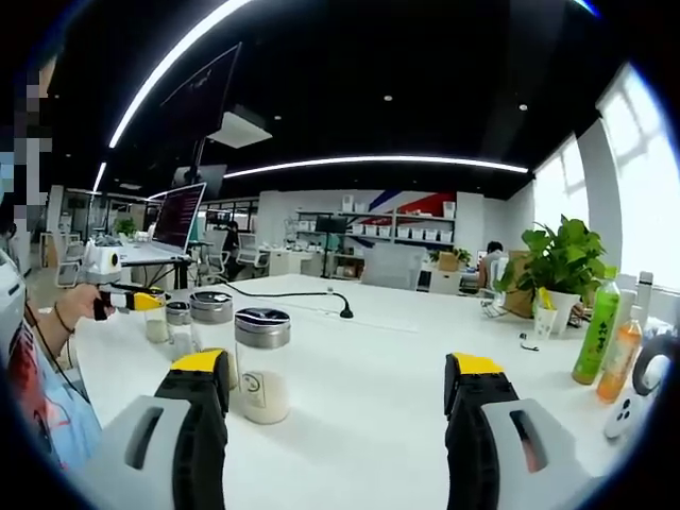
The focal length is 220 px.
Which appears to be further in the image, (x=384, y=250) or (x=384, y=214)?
(x=384, y=214)

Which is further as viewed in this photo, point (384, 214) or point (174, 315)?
point (384, 214)

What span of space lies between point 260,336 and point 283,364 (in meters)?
0.039

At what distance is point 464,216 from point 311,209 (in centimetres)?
366.3

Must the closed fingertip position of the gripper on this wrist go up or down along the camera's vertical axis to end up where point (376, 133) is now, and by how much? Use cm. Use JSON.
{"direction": "up", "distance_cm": 191.9}

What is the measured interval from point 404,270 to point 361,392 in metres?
1.364

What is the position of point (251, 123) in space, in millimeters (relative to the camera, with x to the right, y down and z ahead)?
(-1229, -1849, 2606)

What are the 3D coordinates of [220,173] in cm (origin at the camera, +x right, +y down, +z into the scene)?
(-110.1, -75.6, 179.2)

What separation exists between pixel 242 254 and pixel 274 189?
2445mm

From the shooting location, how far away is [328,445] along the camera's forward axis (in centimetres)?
15.8

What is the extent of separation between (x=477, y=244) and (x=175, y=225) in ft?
17.224

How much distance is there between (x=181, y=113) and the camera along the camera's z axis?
21.44 inches

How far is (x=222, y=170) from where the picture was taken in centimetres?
180.1

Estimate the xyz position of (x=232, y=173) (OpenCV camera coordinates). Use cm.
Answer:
(-236.8, -180.5, 437.5)

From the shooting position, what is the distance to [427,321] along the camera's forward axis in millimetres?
600

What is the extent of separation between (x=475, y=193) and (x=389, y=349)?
210.40 inches

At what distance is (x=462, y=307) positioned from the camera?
78.2 centimetres

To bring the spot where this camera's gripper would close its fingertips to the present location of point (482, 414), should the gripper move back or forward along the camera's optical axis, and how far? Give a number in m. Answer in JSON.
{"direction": "back", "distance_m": 0.080}

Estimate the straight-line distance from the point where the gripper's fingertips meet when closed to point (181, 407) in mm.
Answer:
102

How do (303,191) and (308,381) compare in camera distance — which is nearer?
(308,381)

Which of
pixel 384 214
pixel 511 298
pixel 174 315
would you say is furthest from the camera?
pixel 384 214

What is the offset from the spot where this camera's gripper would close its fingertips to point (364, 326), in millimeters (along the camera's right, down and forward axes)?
(55, 125, 408)

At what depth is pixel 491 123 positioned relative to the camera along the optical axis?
7.088 ft

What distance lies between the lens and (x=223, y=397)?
8.0 cm

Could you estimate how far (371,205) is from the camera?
526.4cm

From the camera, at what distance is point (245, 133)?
9.258 feet

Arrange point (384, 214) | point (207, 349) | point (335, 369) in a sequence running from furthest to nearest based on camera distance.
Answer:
point (384, 214) > point (335, 369) > point (207, 349)
